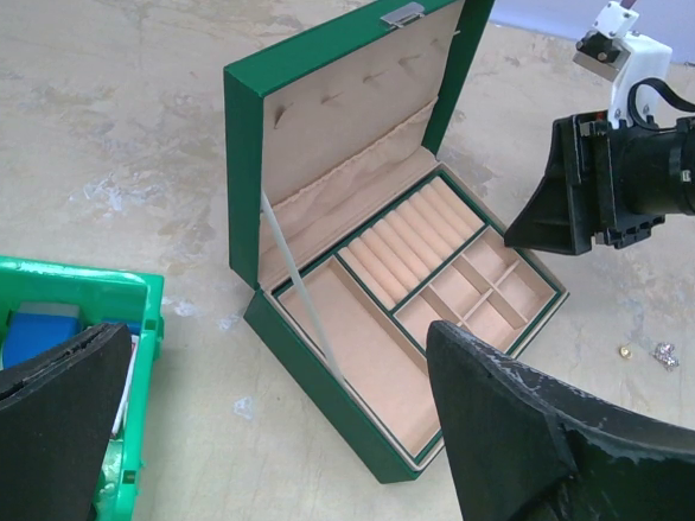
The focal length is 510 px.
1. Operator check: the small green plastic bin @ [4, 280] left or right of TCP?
left
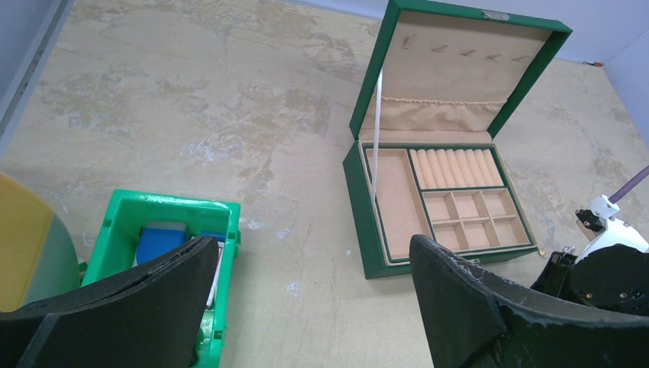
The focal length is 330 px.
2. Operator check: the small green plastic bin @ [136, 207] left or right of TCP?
left
